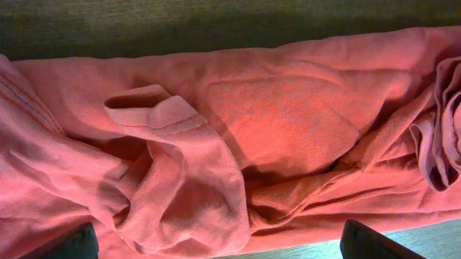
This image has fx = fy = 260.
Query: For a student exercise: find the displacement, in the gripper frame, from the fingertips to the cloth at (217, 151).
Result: left by 1 millimeter; up by 8 millimeters; forward by 51 millimeters
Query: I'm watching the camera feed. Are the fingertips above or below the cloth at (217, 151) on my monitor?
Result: below
